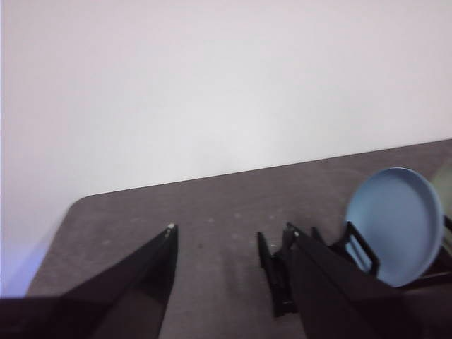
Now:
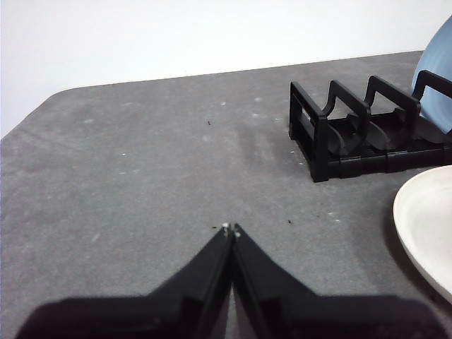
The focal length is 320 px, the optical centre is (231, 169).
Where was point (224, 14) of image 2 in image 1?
[209, 137]
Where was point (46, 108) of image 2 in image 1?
[70, 224]
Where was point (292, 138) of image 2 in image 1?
[261, 267]
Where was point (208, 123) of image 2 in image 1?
[199, 246]
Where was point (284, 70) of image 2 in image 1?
[258, 175]
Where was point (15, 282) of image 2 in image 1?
out of view
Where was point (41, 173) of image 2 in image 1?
hidden
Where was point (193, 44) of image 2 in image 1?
[185, 158]
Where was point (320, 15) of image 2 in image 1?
[285, 132]
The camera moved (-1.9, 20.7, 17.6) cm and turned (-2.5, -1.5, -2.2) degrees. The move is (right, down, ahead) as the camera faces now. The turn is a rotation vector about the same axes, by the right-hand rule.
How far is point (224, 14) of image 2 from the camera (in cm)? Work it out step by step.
Match in image 1: (209, 137)
Lens distortion: small
Corrected for the turn = (209, 137) rotated by (2.5, 1.5, 2.2) degrees = (219, 122)
Disparity in y = 122 - 14 = 108 px
Pixels from centre = 122 - 169 = -47 px
Depth = (focal length * move down - pixels from centre * move ahead) / disparity = (320 * 20.7 - (-47) * 17.6) / 108 = (6624 - (-827.2)) / 108 = 7451.2 / 108 = 69.0 cm
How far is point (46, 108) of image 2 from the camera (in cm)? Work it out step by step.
Match in image 1: (70, 224)
Lens distortion: small
Corrected for the turn = (70, 224) rotated by (2.5, 1.5, 2.2) degrees = (80, 203)
Disparity in y = 203 - 108 = 95 px
Pixels from centre = 203 - 169 = 34 px
Depth = (focal length * move down - pixels from centre * move ahead) / disparity = (320 * 20.7 - 34 * 17.6) / 95 = (6624 - 598.4) / 95 = 6025.6 / 95 = 63.4 cm
